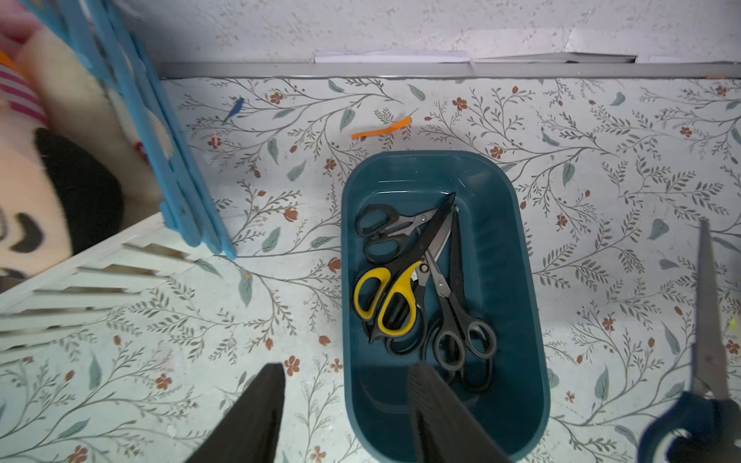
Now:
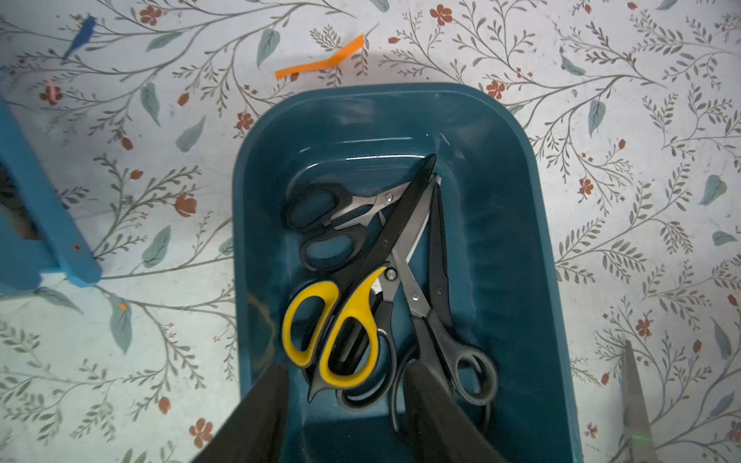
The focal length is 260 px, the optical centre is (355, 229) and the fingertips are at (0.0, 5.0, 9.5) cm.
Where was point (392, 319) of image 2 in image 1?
[424, 299]
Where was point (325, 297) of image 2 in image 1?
[381, 278]
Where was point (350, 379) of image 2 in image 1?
[397, 332]
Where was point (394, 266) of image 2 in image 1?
[426, 262]
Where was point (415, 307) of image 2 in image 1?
[441, 290]
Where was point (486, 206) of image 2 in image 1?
[488, 227]
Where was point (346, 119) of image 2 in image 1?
[402, 168]
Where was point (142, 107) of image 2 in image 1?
[268, 152]
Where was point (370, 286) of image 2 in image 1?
[410, 274]
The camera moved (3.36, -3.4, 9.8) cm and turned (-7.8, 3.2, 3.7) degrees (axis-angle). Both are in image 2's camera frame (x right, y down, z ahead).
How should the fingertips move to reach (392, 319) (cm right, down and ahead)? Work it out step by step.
Match in image 1: (424, 299)
Lens distortion: small
With the camera's turn undone = (424, 299) rotated by (7.8, -3.2, -3.7) degrees = (410, 258)
Disparity in y = 258 - 319 = -61 px
Pixels from centre = 258 - 229 = 29 px
Depth = (focal length × move down - pixels from centre × move ahead) / disparity = (260 × (-3.4) - 29 × 9.8) / (-61) = (-884 - 284.2) / (-61) = -1168.2 / (-61) = 19.2 cm
Right of the camera ≈ 2.7 cm
Down from the camera ≈ 6.3 cm
From the fingertips = (right, down, depth) - fingertips = (2.7, 6.3, 19.2) - (0.0, 5.0, 9.5) = (2.7, 1.3, 9.7) cm
Between the fingers? no
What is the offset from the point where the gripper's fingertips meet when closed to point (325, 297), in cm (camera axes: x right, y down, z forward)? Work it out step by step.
Match in image 1: (381, 278)
Lens distortion: small
With the camera's turn undone = (381, 278) rotated by (7.8, -3.2, -3.7) degrees = (368, 241)
Disparity in y = 241 - 297 = -56 px
Pixels from centre = 241 - 229 = 12 px
Depth = (focal length × move down - pixels from centre × move ahead) / disparity = (260 × (-3.4) - 12 × 9.8) / (-56) = (-884 - 117.6) / (-56) = -1001.6 / (-56) = 17.9 cm
Right of the camera ≈ -2.1 cm
Down from the camera ≈ 4.4 cm
From the fingertips = (right, down, depth) - fingertips = (-2.1, 4.4, 17.9) - (0.0, 5.0, 9.5) = (-2.1, -0.6, 8.4) cm
Between the fingers? no
